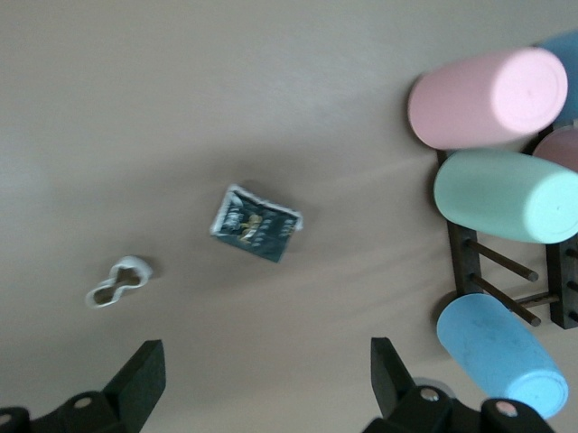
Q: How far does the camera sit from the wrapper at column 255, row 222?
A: roughly 0.346 m
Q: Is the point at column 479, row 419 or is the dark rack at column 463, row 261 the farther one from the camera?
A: the dark rack at column 463, row 261
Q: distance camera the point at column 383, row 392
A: roughly 0.127 m
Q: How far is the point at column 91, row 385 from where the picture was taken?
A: roughly 0.396 m
